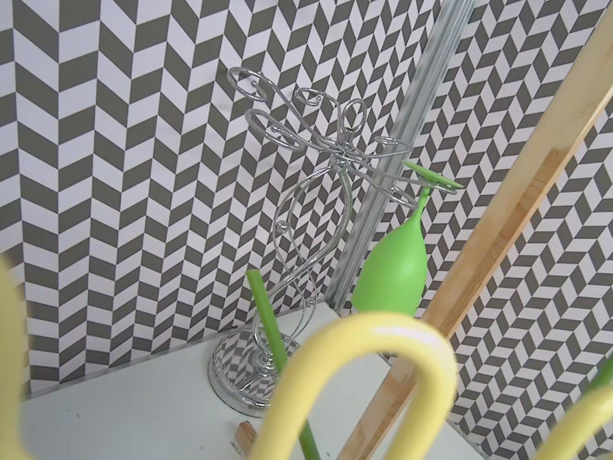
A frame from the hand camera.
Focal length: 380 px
distance camera the surface at x=203, y=257
Answer: Approximately 49.2 cm.
depth check: the surface at x=564, y=189 vs the surface at x=313, y=270, which is farther
Answer: The surface at x=313, y=270.
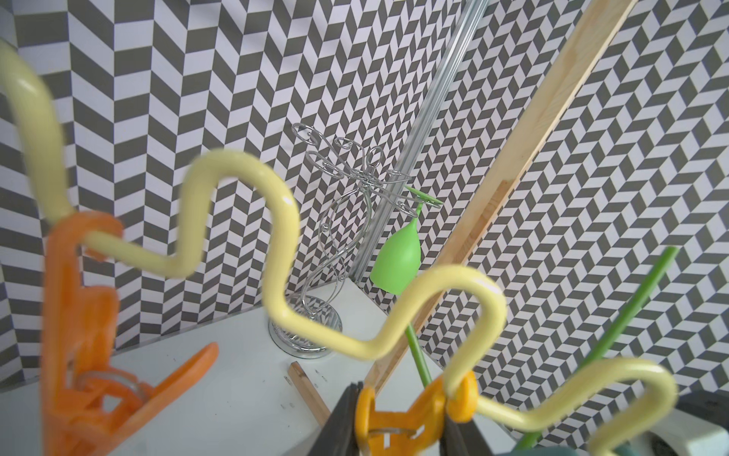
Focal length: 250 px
distance camera the surface at x=130, y=151
Answer: Approximately 25.6 cm.
depth check: the surface at x=677, y=436 vs the surface at x=384, y=250, which is farther
Answer: The surface at x=384, y=250.
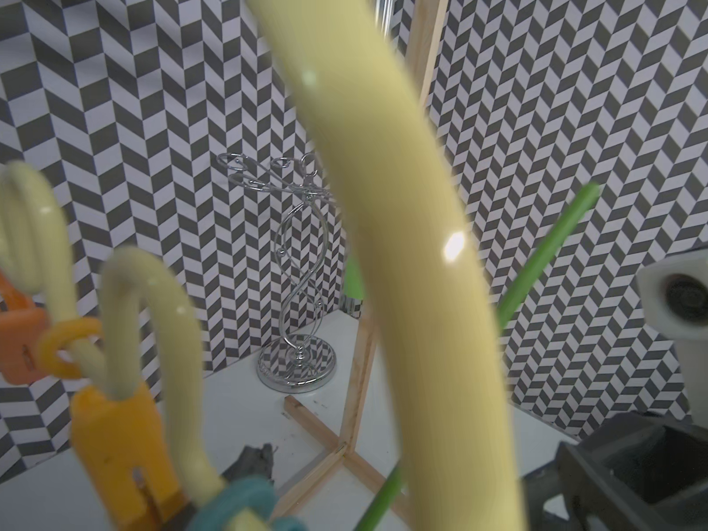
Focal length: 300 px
distance camera the surface at x=632, y=331
Answer: Approximately 46.7 cm.
depth check: the surface at x=148, y=103 vs the surface at x=326, y=402, which is farther
Answer: The surface at x=326, y=402.
